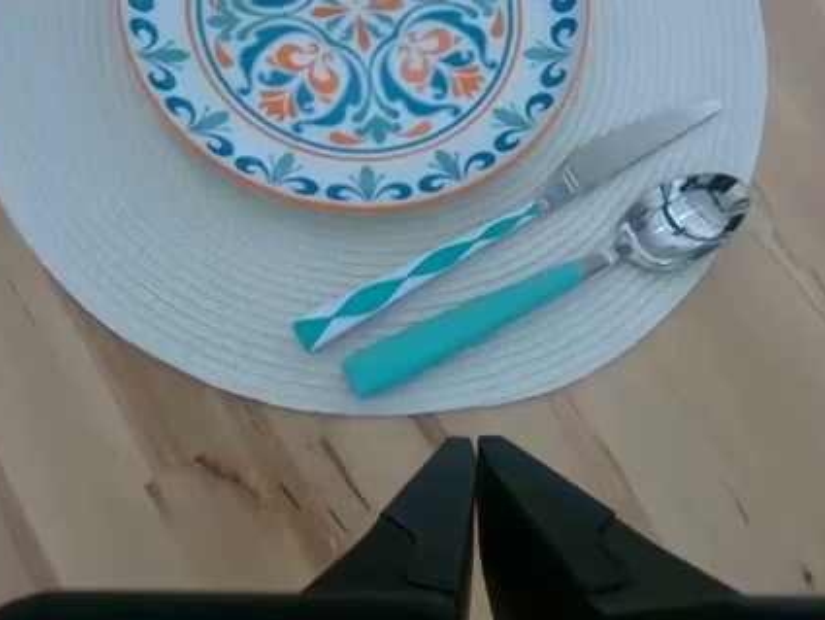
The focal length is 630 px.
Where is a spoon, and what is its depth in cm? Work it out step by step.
Location: (686, 214)
Edges: (351, 386), (745, 188)
Size in the image = √((745 − 351)² + (386 − 188)²) = 441 px
Real size ≈ 19.2 cm
Distance from the camera = focal length × real size / size in the image = 630 × 19.2 / 441 = 27.4 cm
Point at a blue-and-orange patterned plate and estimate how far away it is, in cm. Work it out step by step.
Location: (362, 103)
Edges: (156, 104), (561, 104)
Size in the image = 561 − 156 = 405 px
Real size ≈ 17.1 cm
Distance from the camera = focal length × real size / size in the image = 630 × 17.1 / 405 = 26.6 cm
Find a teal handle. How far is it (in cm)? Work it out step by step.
Location: (422, 346)
Edges: (348, 380), (584, 274)
Size in the image = √((584 − 348)² + (380 − 274)²) = 259 px
Real size ≈ 11.1 cm
Distance from the camera = focal length × real size / size in the image = 630 × 11.1 / 259 = 27.0 cm
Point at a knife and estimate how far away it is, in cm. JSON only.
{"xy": [629, 142], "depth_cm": 28.8}
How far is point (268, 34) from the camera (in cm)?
27.5
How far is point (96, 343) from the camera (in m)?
0.26
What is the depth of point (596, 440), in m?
0.27
